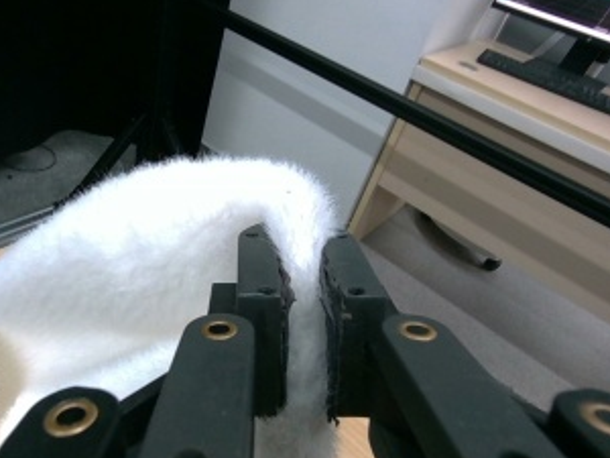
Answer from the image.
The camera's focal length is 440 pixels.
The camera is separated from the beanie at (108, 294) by 16.1 cm.
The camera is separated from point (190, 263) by 15.8 cm.
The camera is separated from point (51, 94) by 145.6 cm.
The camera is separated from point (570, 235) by 120.6 cm.
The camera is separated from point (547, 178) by 86.8 cm.
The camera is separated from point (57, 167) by 160.8 cm.
